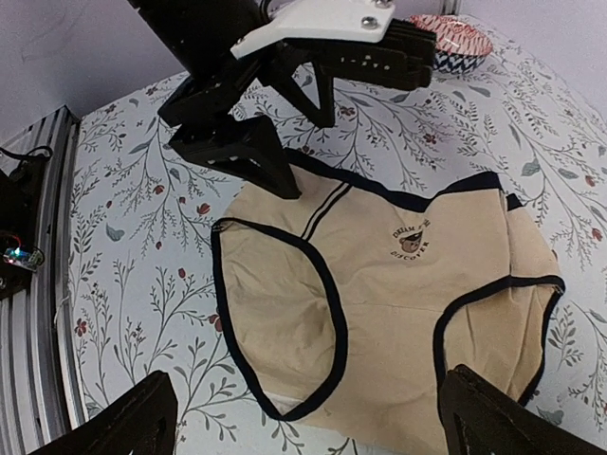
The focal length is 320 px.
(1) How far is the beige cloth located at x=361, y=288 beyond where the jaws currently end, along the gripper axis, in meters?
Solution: I'd say 0.119 meters.
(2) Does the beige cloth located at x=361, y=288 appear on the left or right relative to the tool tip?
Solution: I'd say right.
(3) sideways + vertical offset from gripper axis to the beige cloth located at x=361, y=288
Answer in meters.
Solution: Move the gripper 0.039 meters to the right and 0.048 meters down.
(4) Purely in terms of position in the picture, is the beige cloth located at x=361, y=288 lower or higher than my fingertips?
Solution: The beige cloth located at x=361, y=288 is higher in the picture.
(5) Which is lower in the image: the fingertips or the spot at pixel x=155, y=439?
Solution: In the image, the spot at pixel x=155, y=439 appears lower than the fingertips.
